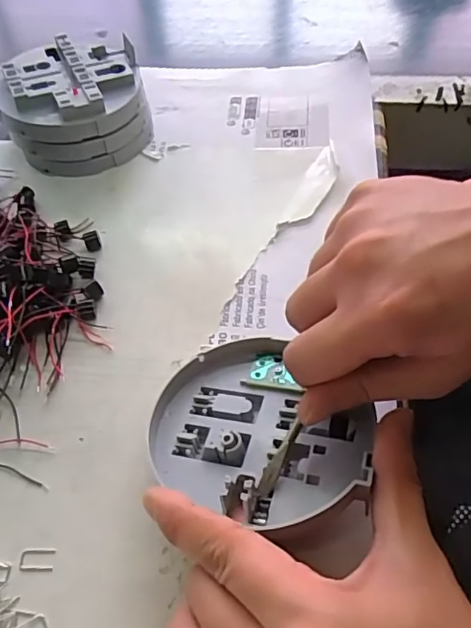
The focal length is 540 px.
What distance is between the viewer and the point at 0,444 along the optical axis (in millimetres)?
276

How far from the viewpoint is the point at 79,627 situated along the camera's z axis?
0.228 metres

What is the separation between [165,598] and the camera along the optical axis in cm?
23.5

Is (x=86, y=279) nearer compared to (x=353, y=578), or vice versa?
(x=353, y=578)

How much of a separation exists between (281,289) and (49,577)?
0.198 meters

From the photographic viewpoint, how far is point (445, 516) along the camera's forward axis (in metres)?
0.361

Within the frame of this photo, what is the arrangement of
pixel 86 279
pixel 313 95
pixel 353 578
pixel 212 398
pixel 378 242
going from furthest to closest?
pixel 313 95
pixel 86 279
pixel 212 398
pixel 378 242
pixel 353 578

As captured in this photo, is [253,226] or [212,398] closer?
[212,398]

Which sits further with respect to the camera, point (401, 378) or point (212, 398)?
point (212, 398)

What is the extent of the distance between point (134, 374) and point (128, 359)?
1.0 cm

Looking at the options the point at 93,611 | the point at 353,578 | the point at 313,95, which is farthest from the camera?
the point at 313,95

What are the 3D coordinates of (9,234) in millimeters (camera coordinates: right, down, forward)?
(-144, -51, 340)

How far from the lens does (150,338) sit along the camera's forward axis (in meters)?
0.313

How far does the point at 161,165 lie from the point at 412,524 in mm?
295

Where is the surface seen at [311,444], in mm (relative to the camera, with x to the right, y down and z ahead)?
(35, 60, 248)

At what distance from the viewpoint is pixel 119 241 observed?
358mm

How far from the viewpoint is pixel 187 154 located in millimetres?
400

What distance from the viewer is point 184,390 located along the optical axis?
28.0cm

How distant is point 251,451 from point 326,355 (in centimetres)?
6.3

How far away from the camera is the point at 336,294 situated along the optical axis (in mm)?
219

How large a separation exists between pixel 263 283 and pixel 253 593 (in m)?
0.191

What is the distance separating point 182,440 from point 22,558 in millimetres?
91

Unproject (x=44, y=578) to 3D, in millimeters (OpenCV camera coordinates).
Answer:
(-87, 120, 240)
